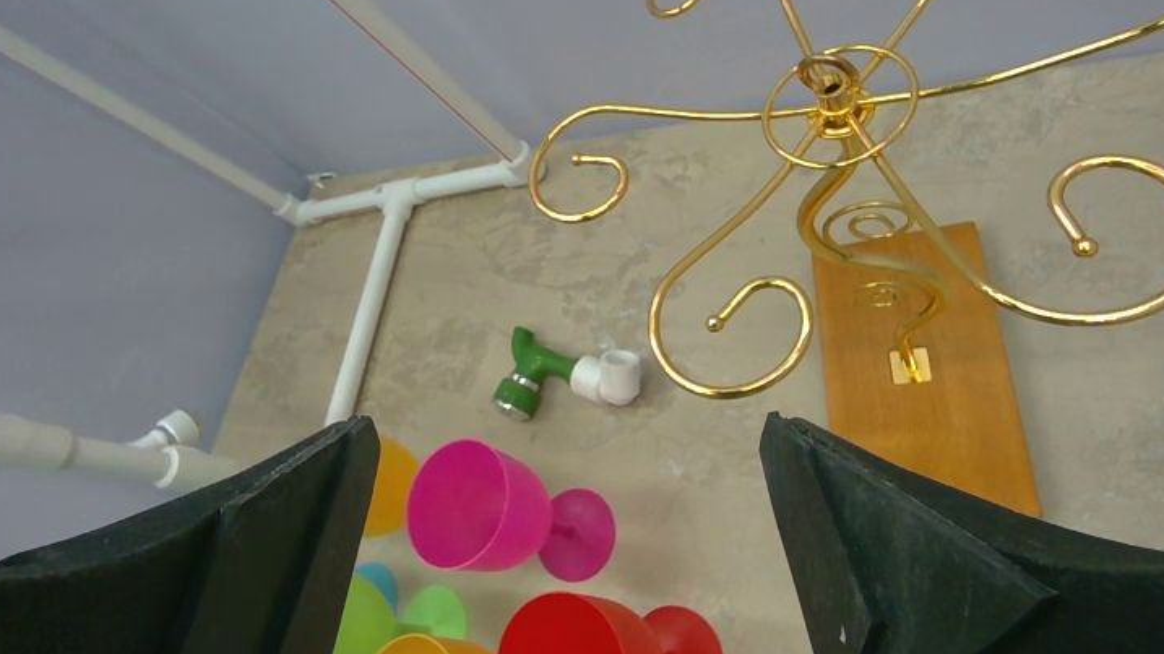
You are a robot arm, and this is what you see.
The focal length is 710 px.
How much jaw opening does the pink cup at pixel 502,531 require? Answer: The pink cup at pixel 502,531 is approximately 0.07 m in width.
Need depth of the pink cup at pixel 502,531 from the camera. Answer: Seen from the camera, the pink cup at pixel 502,531 lies at a depth of 0.44 m.
